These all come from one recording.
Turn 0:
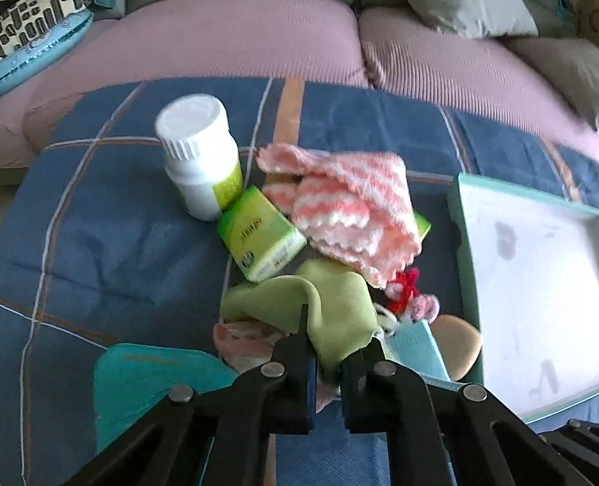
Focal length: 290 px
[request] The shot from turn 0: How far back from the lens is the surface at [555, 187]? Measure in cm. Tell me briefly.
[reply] Around 29.4 centimetres.
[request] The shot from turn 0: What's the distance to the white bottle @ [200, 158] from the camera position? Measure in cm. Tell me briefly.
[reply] About 18.3 centimetres from the camera.
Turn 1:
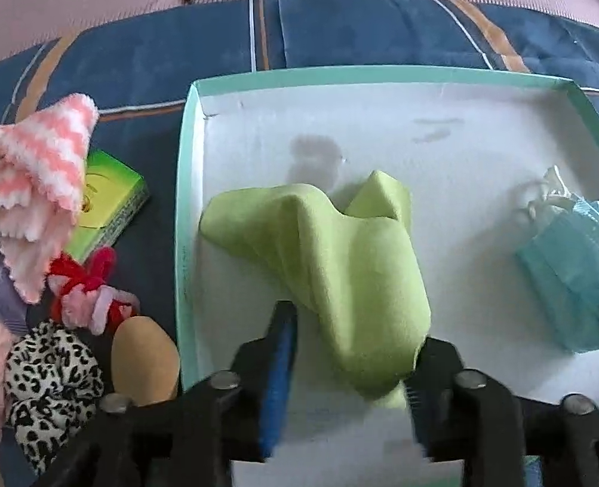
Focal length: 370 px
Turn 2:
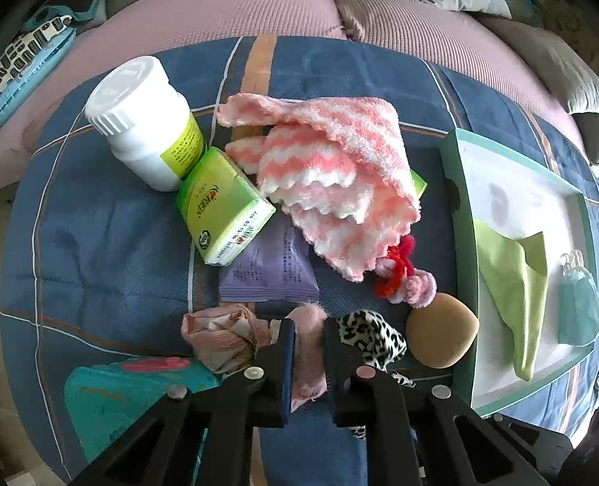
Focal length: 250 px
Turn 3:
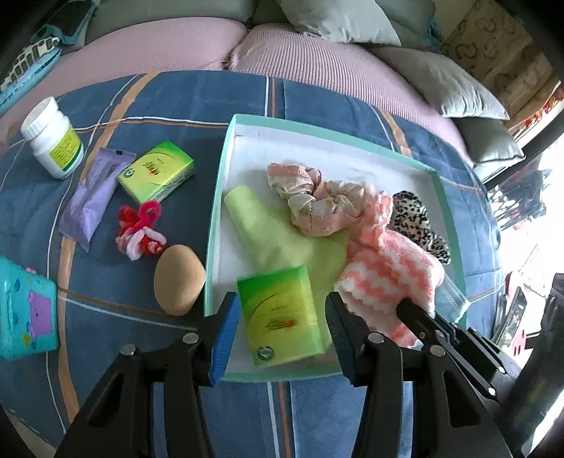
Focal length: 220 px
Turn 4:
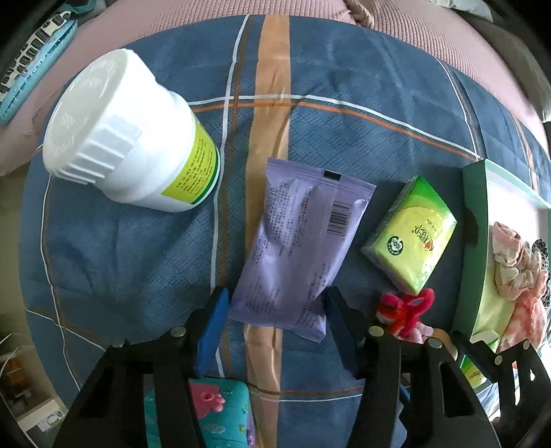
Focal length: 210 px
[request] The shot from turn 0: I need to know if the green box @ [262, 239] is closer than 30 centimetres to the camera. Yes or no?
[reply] yes
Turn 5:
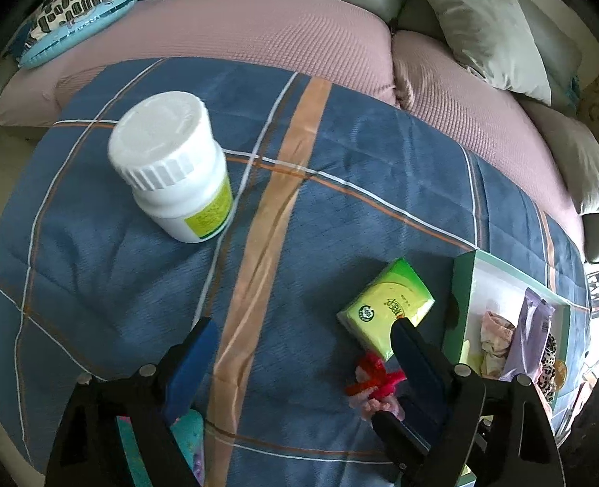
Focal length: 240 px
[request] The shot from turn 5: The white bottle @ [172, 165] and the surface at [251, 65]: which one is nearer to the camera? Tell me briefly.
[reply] The closer one is the white bottle @ [172, 165].
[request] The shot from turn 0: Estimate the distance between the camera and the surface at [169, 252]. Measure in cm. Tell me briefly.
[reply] The depth is 22.9 centimetres.
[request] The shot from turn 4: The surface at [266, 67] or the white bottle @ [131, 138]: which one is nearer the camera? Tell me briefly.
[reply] The white bottle @ [131, 138], it seems.
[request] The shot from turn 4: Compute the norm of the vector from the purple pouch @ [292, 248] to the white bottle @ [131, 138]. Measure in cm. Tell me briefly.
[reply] ~9.3 centimetres
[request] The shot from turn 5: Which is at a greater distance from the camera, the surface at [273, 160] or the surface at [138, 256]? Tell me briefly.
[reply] The farther one is the surface at [273, 160].
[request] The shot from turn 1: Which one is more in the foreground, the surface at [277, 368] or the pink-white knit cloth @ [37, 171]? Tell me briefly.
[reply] The closer one is the surface at [277, 368].
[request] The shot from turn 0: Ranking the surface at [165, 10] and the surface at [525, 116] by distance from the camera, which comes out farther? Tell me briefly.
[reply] The surface at [165, 10] is the farther one.
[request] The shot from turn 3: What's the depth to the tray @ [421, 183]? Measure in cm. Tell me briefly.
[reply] Looks like 26.6 centimetres.
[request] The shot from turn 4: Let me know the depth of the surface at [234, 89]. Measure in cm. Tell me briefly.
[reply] About 12.6 centimetres from the camera.
